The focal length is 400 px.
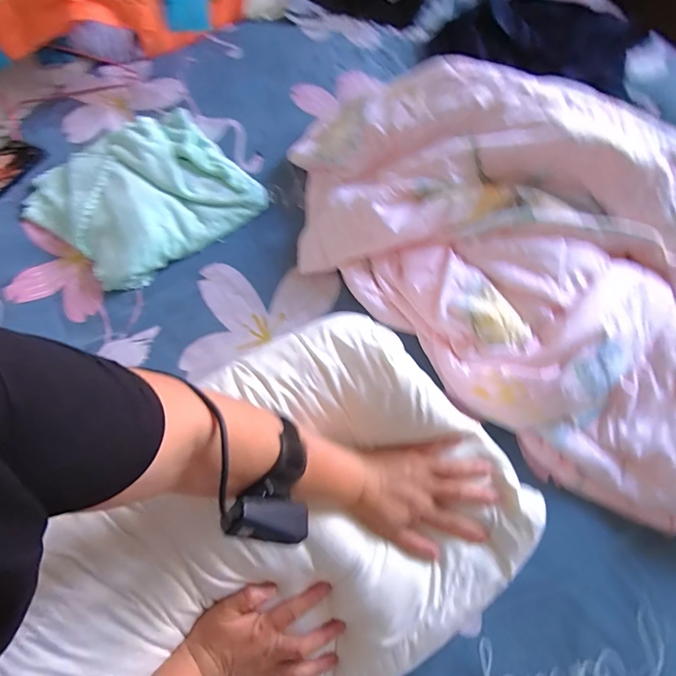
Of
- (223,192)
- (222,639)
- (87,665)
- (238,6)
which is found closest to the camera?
(87,665)

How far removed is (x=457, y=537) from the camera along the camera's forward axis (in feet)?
1.393

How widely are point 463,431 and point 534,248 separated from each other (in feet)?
0.992

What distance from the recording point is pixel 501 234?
1.937ft

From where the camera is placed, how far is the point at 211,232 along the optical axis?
697 mm

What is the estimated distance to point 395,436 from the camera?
44.1 centimetres

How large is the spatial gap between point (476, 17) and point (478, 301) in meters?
0.698

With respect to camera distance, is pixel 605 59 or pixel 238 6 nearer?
pixel 605 59

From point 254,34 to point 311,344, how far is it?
0.856m

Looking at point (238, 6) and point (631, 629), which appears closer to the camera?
point (631, 629)

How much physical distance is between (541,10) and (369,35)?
359 mm

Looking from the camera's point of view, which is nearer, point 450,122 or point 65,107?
point 450,122

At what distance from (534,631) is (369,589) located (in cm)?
23.3

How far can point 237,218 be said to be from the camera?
2.314 feet

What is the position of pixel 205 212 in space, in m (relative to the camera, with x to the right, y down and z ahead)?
(-0.231, -0.219, 0.691)

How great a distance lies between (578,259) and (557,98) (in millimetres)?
238

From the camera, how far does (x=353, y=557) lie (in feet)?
1.329

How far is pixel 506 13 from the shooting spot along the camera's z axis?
827 mm

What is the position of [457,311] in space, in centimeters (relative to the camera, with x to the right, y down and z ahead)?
(16.7, -3.6, 55.8)

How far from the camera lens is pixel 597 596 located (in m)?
0.471

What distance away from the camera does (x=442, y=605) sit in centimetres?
40.8

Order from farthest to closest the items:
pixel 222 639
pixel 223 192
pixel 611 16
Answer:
pixel 611 16 → pixel 223 192 → pixel 222 639

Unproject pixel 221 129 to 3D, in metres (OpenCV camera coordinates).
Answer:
(-0.237, -0.424, 0.806)
